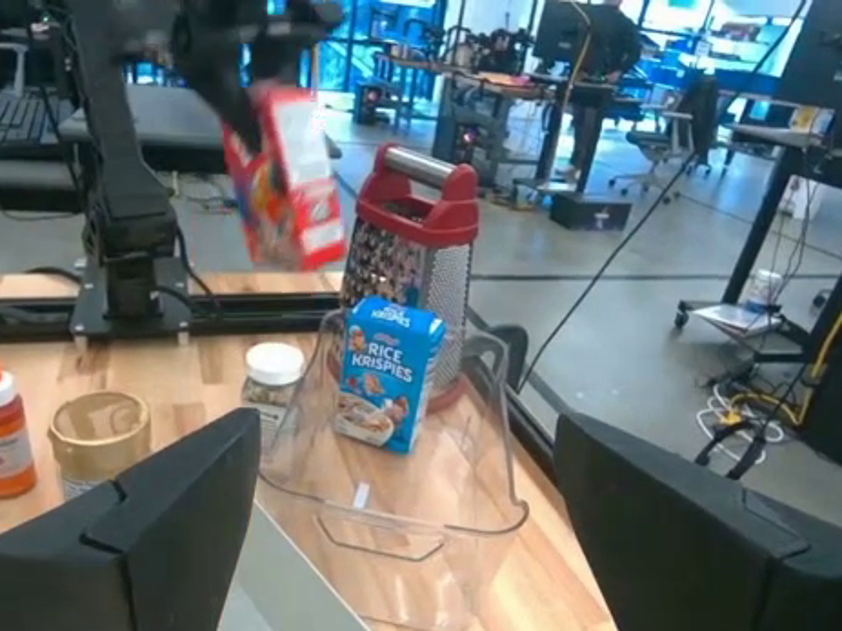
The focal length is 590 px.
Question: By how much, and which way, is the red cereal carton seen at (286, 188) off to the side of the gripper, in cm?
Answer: left by 6.6 cm

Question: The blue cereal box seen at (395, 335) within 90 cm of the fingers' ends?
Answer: yes

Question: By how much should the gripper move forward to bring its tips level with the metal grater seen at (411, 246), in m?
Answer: around 0.438 m

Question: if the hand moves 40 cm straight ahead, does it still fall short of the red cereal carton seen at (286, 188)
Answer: no

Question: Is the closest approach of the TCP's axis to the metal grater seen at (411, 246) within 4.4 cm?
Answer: no

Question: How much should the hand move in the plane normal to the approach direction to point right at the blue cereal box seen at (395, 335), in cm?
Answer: right by 1.4 cm, down by 12.1 cm

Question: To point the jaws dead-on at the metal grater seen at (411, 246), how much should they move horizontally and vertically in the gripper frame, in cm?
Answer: right by 3.1 cm, down by 6.1 cm

